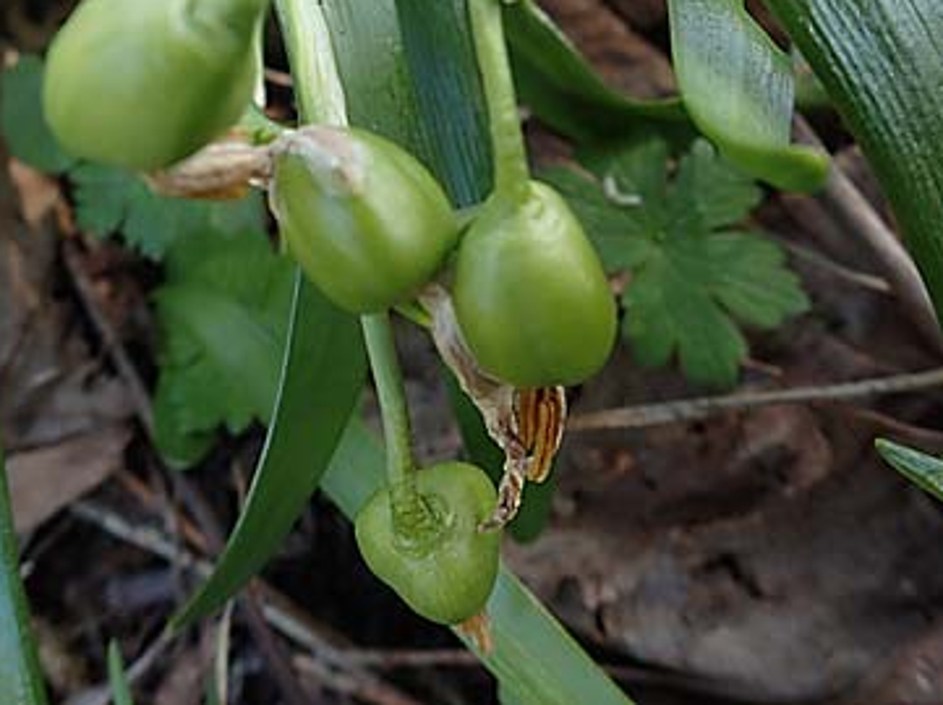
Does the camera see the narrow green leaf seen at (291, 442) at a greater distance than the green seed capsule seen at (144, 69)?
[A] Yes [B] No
A
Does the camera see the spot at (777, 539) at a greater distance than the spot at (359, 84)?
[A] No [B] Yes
B
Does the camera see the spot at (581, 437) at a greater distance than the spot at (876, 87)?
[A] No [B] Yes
B
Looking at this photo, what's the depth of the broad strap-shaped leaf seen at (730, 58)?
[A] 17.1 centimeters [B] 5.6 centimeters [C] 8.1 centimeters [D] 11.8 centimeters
A
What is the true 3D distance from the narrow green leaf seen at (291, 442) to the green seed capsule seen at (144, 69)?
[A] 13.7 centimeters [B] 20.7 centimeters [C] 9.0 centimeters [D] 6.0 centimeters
D
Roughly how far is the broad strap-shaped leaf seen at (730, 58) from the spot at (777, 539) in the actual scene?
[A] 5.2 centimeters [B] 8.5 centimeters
B
